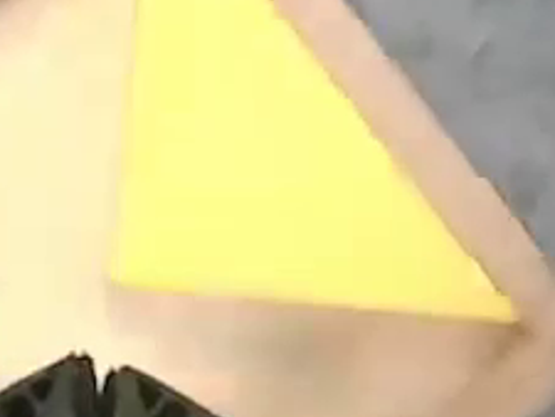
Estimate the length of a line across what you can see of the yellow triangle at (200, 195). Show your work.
Physical size ≈ 5.0 cm
Endpoints: (114, 263), (340, 87)
Apparent size = √((340 - 114)² + (263 - 87)²) = 286 px
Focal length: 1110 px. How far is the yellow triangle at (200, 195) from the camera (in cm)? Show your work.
Distance from the camera = focal length × physical size / apparent size = 1110 × 5.0 / 286 = 19.4 cm
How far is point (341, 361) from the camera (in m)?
0.20
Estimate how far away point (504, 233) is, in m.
0.20
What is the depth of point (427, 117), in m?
0.20
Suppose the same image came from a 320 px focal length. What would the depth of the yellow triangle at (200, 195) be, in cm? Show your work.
Distance from the camera = focal length × physical size / apparent size = 320 × 5.0 / 286 = 5.6 cm
